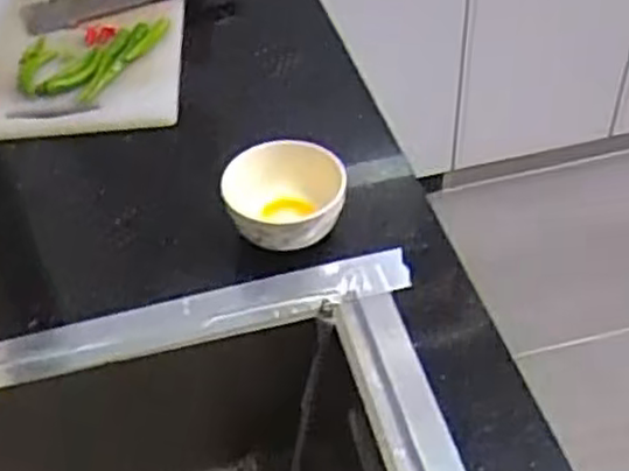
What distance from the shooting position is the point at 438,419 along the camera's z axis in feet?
2.277

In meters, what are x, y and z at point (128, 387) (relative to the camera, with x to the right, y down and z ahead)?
(-0.174, 0.141, 0.791)

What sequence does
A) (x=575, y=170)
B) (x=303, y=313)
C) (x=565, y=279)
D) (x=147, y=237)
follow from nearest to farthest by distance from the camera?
1. (x=303, y=313)
2. (x=147, y=237)
3. (x=565, y=279)
4. (x=575, y=170)

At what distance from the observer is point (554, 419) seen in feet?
5.208

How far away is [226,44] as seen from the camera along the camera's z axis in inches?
45.29

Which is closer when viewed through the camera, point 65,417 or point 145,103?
point 65,417

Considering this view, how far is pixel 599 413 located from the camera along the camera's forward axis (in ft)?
5.129

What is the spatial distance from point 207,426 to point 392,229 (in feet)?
2.272

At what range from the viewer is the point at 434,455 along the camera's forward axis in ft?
2.189

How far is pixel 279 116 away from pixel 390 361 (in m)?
0.573

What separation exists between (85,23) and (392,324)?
2.081 ft

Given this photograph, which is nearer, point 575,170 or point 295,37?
point 295,37

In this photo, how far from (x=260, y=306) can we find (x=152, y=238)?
0.271 meters

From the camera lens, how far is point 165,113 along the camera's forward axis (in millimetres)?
1026

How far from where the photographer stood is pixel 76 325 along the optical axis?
2.580ft

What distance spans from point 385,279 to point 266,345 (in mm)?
131

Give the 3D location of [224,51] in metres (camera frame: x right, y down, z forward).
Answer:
(-0.125, -0.254, 1.152)

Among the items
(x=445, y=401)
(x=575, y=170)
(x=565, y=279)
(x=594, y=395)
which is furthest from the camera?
(x=575, y=170)

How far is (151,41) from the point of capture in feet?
3.743

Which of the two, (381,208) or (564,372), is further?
(564,372)

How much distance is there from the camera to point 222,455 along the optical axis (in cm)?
88.1

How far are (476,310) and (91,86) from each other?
0.538m

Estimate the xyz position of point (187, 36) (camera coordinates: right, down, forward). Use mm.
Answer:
(-189, -296, 1233)
